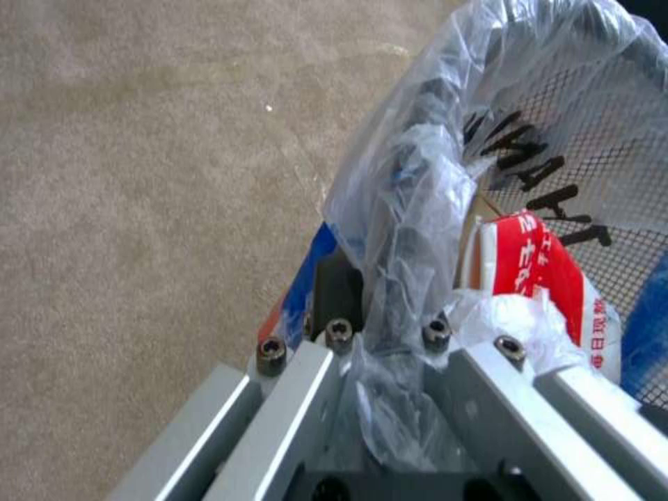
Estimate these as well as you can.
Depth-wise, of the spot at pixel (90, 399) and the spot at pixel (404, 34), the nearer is the spot at pixel (90, 399).
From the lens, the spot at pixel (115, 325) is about 40.8 centimeters away.
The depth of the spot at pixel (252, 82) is 67.7 centimeters.
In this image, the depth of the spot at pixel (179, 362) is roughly 41.6 centimeters.
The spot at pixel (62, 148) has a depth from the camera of 47.7 centimeters.
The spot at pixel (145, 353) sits 40.7 centimeters from the camera.
